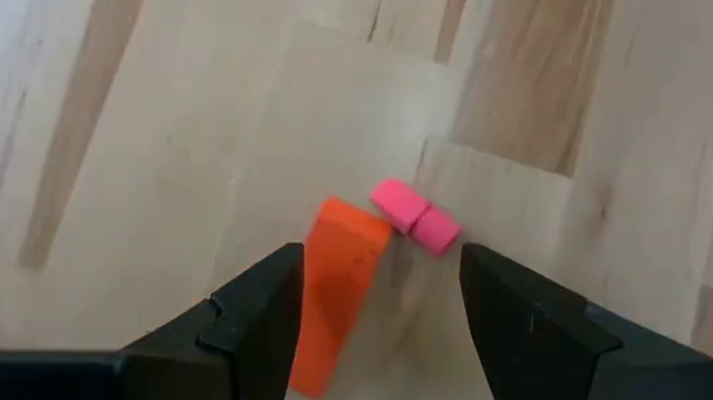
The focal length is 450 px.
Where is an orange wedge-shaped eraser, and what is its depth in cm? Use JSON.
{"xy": [337, 292], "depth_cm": 11.6}
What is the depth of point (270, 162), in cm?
12.4
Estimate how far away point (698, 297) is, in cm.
12.4
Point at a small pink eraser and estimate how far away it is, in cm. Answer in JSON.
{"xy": [414, 216], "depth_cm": 11.6}
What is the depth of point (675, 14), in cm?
13.2
